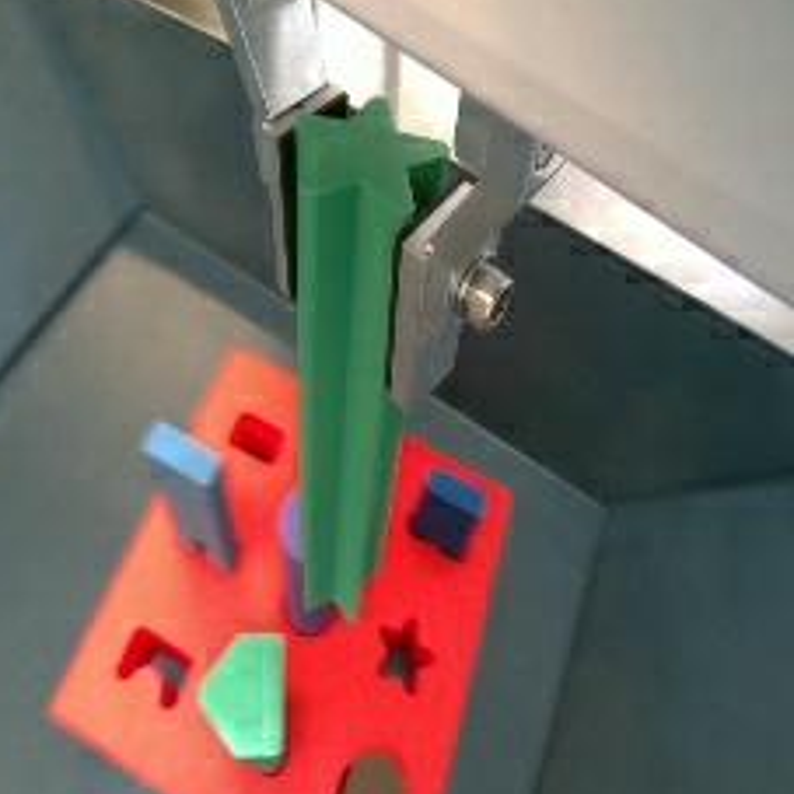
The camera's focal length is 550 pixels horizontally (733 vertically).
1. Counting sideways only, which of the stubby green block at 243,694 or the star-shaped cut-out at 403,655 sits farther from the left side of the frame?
the star-shaped cut-out
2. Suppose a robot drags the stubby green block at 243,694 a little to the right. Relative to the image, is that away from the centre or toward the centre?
toward the centre
